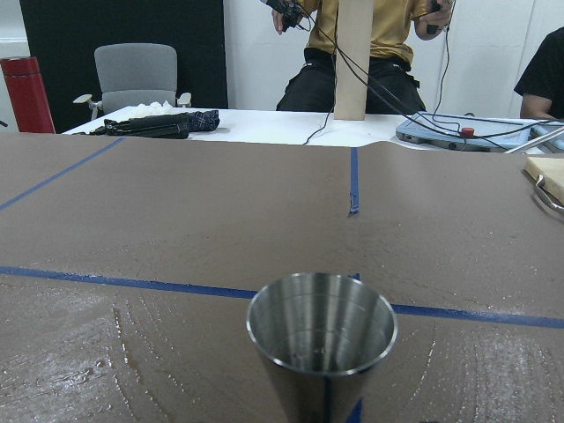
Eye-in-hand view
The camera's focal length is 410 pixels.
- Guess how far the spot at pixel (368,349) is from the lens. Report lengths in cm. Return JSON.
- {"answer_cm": 13.8}
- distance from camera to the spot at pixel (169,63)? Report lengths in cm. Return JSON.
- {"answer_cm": 227.7}
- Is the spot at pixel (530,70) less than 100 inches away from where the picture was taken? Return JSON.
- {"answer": true}
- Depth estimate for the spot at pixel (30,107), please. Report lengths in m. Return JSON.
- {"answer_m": 0.801}
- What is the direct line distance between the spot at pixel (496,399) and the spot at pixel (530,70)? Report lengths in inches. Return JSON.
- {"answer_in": 62.8}
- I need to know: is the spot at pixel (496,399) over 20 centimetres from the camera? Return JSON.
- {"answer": true}
